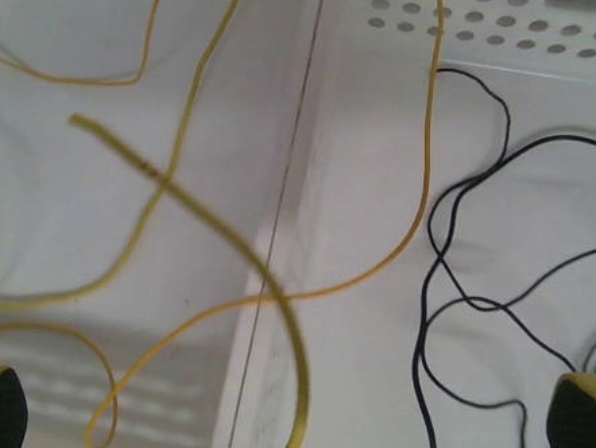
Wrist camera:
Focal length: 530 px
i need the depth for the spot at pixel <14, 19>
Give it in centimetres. 29.6 cm
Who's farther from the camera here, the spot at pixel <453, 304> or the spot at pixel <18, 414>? the spot at pixel <453, 304>
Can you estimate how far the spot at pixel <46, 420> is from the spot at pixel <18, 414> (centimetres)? 18.8 cm
